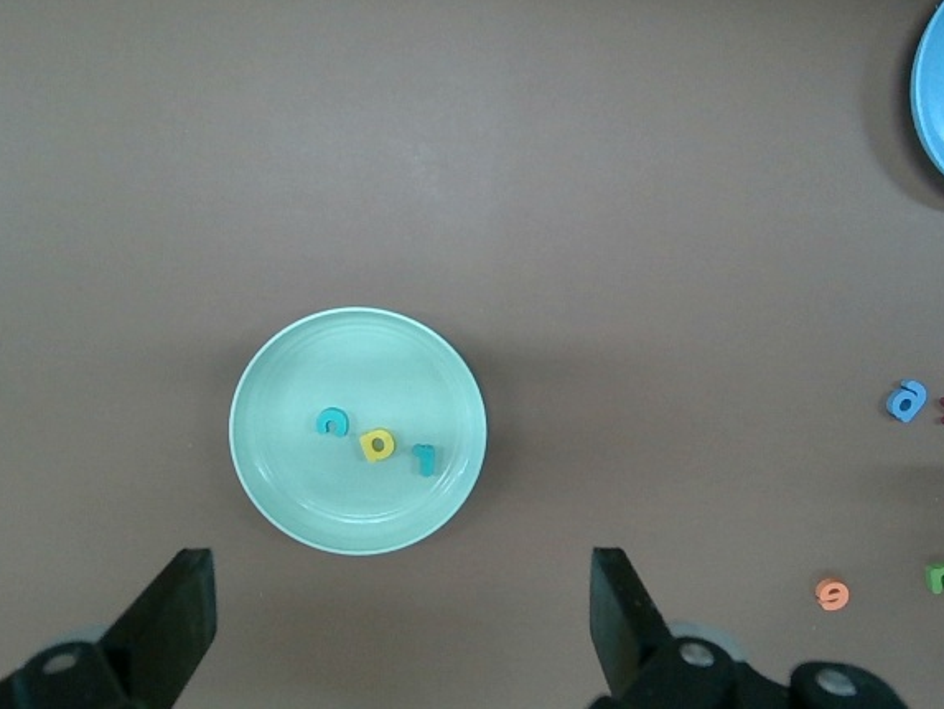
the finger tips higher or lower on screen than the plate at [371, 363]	lower
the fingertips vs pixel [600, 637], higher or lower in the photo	higher
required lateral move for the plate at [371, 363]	left
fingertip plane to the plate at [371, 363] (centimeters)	34
